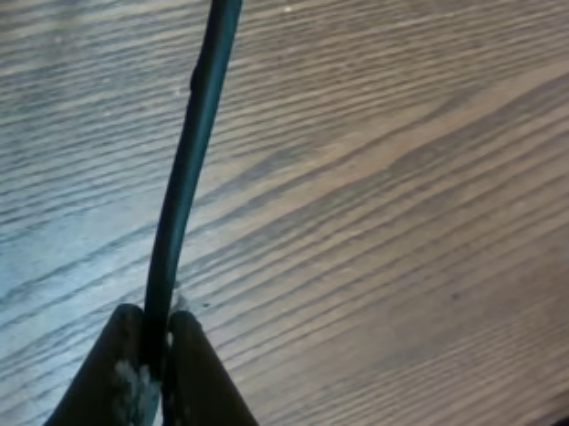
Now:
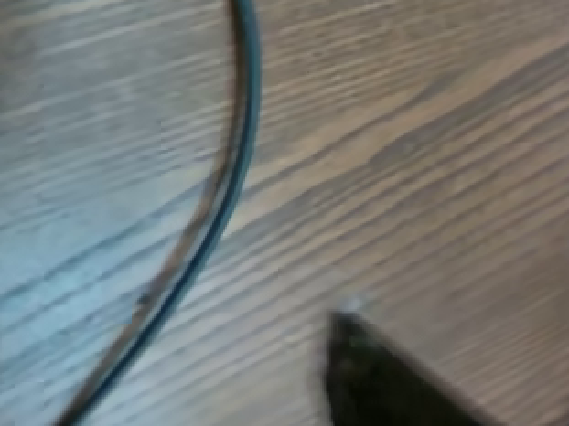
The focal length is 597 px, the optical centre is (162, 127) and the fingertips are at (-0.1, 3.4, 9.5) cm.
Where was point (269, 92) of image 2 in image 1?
[305, 97]
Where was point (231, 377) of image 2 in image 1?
[249, 362]
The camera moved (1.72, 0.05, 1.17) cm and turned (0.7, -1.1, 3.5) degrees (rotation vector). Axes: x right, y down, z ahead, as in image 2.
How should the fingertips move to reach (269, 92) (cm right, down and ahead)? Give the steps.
Same point in image 1: (305, 97)
Lens distortion: small
Without the rotation = (305, 97) rotated by (-0.7, 1.1, -3.5) degrees = (315, 95)
Shift in x = 315 - 269 = 46 px
Pixels from centre = 315 - 162 = 153 px
Depth = (focal length · move right - pixels from centre · move ahead) / shift = (597 · 1.72 - 153 · 1.17) / 46 = (1026.84 - 179.01) / 46 = 847.83 / 46 = 18.4 cm
Right of the camera = (x - centre x) · depth / focal length = (269 - 162) · 18.4 / 597 = 3.3 cm
Down from the camera = (y - centre y) · depth / focal length = (92 - 127) · 18.4 / 597 = -1.1 cm
From the fingertips = (right, down, depth) - fingertips = (3.3, -1.1, 18.4) - (-0.1, 3.4, 9.5) = (3.4, -4.5, 8.9) cm
Between the fingers? no
